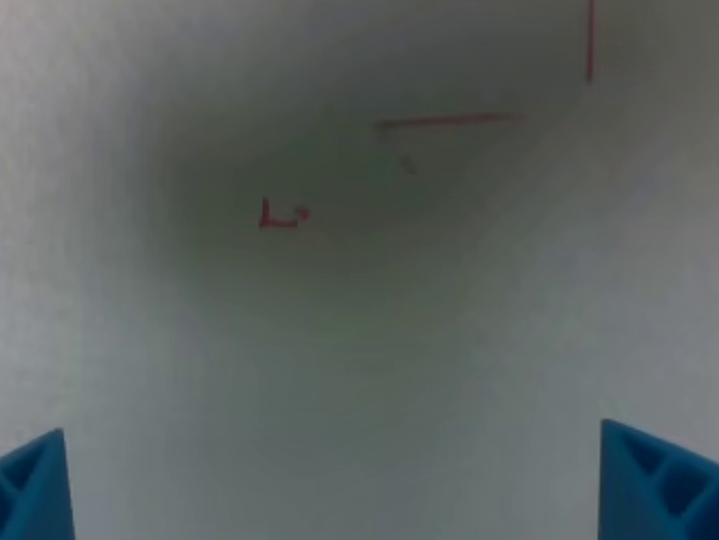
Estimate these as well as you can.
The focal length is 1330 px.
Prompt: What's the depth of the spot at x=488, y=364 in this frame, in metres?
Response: 0.387 m

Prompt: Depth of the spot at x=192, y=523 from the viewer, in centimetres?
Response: 40.3 cm

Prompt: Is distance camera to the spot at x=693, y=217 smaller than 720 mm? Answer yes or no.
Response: Yes

